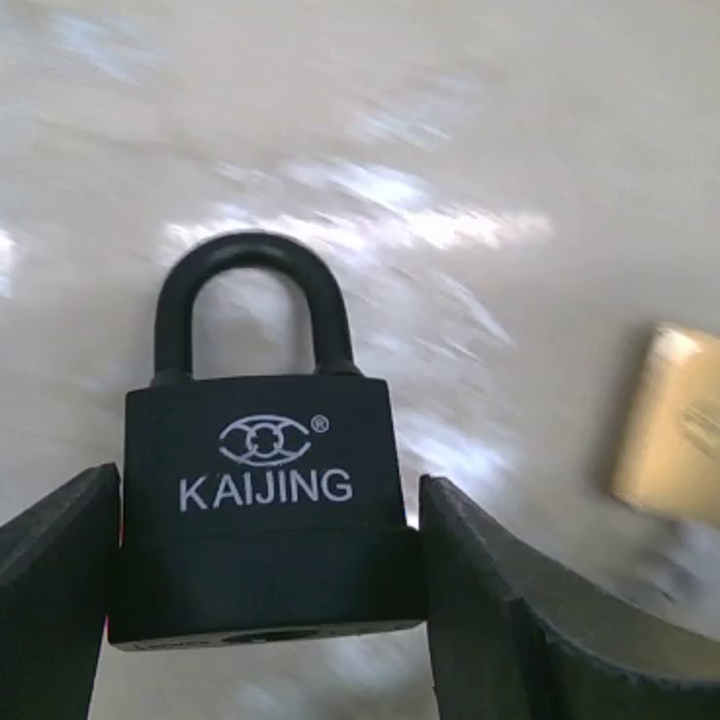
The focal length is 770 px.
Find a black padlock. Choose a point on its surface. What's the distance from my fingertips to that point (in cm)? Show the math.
Where the fingertips would meet: pixel (267, 492), depth ≈ 14.8 cm
Black padlock: pixel (265, 511), depth ≈ 13.5 cm
Ahead = object depth - fingertip depth = 13.5 - 14.8 = -1.3 cm
Right of the fingertips ≈ 0.0 cm
Down from the fingertips ≈ 0.1 cm
Total distance = sqrt(ahead^2 + right^2 + down^2) = sqrt((-1.3)^2 + 0.0^2 + 0.1^2) = 1.3 cm
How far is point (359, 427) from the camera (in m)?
0.14
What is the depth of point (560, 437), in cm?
20.0
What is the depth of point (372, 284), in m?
0.19
